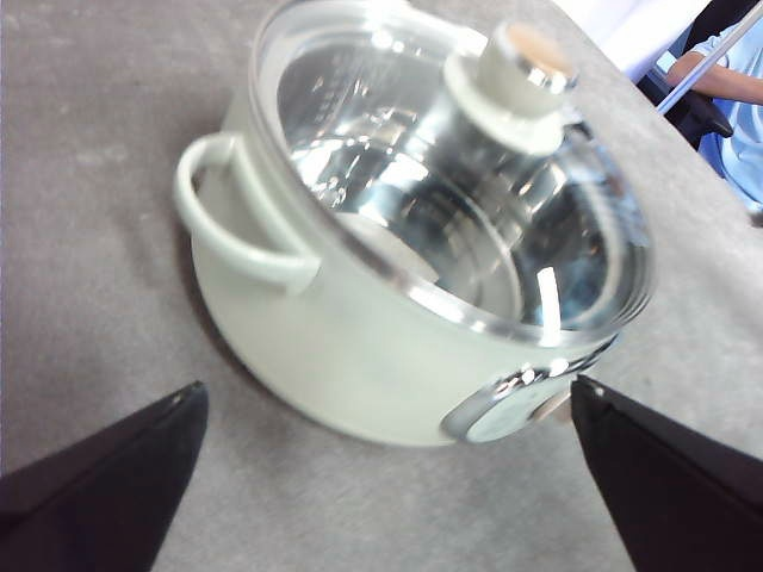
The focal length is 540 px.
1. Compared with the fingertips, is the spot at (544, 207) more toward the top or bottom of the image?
Top
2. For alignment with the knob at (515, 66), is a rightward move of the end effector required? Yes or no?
Yes
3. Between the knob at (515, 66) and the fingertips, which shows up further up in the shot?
The knob at (515, 66)
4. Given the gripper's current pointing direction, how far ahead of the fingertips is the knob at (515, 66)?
~14.3 cm
